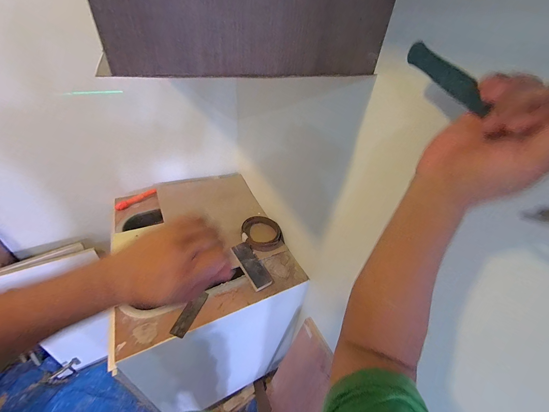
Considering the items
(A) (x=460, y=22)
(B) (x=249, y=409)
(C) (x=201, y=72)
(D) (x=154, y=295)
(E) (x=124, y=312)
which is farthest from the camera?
(B) (x=249, y=409)

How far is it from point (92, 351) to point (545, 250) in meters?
1.75

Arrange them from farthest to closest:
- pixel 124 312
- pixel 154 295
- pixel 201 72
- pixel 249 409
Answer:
pixel 249 409 > pixel 124 312 > pixel 201 72 > pixel 154 295

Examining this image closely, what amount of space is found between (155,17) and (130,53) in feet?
0.14

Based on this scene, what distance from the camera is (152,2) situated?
0.746 feet

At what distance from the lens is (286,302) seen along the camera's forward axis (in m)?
0.77

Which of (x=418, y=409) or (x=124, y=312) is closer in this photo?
(x=418, y=409)

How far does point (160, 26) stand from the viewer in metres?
0.24

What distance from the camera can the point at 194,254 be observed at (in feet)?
0.77

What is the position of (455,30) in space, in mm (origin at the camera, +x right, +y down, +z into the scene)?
(288, -281, 376)

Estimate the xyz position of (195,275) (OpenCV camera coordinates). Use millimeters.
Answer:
(-78, 68, 233)

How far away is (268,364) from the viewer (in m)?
1.09

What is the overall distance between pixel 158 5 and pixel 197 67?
0.197 ft

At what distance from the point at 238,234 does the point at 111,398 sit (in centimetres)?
111.7

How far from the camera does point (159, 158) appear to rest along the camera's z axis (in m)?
1.11

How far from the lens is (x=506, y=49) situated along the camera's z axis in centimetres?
34.7

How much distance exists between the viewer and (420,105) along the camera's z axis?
33.9 cm

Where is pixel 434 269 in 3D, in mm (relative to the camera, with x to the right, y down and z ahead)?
(179, 71, 262)

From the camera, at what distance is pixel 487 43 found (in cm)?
35.9

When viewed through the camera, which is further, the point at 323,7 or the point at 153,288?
the point at 323,7

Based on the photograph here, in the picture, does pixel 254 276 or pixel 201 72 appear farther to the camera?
pixel 254 276

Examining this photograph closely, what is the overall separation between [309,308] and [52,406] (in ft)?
4.37

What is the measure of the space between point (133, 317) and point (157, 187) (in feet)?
1.81
